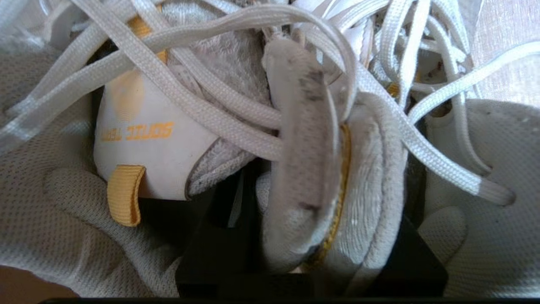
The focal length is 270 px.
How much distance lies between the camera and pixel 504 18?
0.164 m

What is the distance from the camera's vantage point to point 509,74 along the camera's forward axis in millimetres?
172

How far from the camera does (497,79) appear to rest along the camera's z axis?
0.562 ft
